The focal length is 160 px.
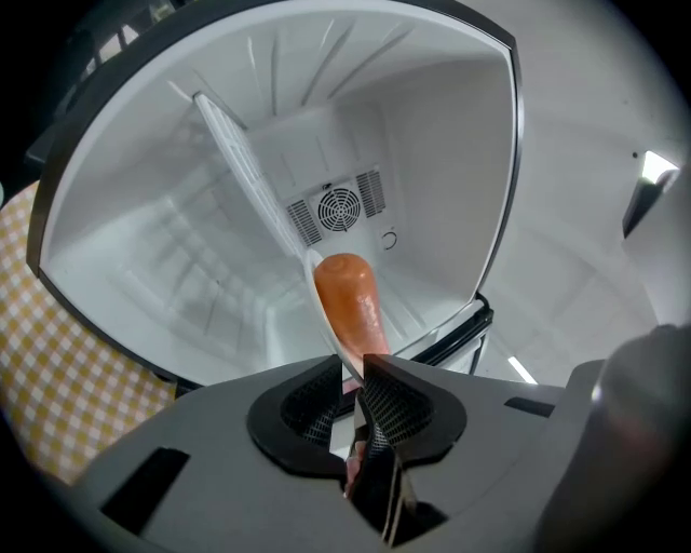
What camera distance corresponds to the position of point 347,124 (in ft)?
0.67

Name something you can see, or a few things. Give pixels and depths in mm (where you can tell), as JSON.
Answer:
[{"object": "carrot", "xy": [348, 297]}, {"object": "fan vent", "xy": [338, 207], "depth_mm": 283}]

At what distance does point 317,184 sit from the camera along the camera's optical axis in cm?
25.2

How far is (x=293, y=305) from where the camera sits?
0.38 meters

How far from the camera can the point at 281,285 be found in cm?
34.2

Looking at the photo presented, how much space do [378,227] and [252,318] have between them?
32.7 cm

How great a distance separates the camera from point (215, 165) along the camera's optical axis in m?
0.17

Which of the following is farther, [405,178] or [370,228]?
[370,228]

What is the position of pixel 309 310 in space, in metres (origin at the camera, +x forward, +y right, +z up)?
(0.372, -0.096, -0.082)

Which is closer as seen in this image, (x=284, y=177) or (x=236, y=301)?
(x=284, y=177)

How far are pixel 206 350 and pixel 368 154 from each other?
0.39 metres

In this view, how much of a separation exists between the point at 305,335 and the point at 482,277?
35.5cm

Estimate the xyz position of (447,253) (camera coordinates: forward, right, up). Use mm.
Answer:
(275, 179, 41)

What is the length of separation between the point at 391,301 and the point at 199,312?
0.33 meters

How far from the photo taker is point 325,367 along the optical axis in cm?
8.3

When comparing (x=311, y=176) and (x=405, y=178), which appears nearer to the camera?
(x=311, y=176)

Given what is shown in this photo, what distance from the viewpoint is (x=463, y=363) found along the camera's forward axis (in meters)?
0.32

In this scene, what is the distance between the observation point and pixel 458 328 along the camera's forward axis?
26.5 cm
